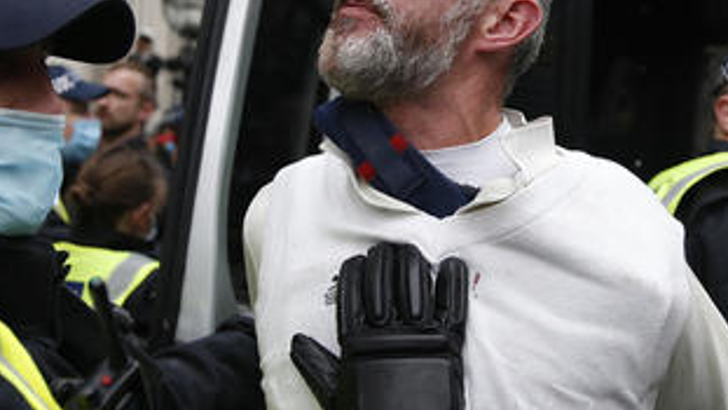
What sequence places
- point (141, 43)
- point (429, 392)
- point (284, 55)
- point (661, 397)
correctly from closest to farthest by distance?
point (429, 392) → point (661, 397) → point (284, 55) → point (141, 43)

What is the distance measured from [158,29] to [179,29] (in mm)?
3341

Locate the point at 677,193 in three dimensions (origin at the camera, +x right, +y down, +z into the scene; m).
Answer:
(0.83, -0.03, 2.55)

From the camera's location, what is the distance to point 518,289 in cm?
161

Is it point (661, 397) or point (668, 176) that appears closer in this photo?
point (661, 397)

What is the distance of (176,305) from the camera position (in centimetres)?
211

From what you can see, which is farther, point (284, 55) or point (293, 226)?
point (284, 55)

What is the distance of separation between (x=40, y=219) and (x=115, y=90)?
3732 mm

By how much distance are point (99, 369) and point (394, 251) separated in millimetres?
471

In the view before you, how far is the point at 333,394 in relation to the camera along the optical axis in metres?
1.53

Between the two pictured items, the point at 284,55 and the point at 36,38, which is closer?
the point at 36,38

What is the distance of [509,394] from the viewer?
1.54m

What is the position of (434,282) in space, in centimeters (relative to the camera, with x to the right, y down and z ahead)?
(11, 12, 157)

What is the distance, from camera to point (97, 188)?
3.41 metres

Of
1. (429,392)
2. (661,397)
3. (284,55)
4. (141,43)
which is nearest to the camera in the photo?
(429,392)

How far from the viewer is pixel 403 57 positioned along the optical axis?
1.85 m

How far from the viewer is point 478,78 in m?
1.94

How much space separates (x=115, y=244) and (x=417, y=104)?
1.70m

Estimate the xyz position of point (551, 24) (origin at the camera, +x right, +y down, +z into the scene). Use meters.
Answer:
(0.70, -0.68, 3.63)

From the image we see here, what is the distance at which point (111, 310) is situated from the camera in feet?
5.18

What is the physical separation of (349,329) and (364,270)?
3.9 inches

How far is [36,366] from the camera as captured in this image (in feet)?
4.85

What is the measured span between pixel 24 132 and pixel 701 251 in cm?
164
